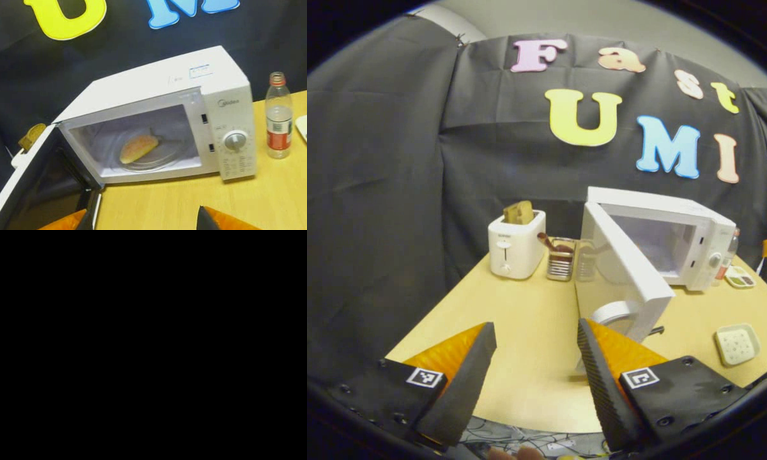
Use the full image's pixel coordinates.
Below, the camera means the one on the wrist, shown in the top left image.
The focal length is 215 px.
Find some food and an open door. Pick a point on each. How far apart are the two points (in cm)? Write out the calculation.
Food: at (139, 147), depth: about 59.0 cm
Open door: at (40, 193), depth: about 32.2 cm
Offset in the image plane: about 17.8 cm
Depth offset = 59.0 - 32.2 = 26.8 cm
Distance = sqrt(offset in the image plane^2 + depth offset^2) = sqrt(17.8^2 + 26.8^2) = 32.2 cm
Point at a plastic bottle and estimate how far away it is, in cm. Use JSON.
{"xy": [278, 116], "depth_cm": 37.1}
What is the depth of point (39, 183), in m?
0.331
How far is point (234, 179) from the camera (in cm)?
43.2
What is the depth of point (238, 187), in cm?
40.7
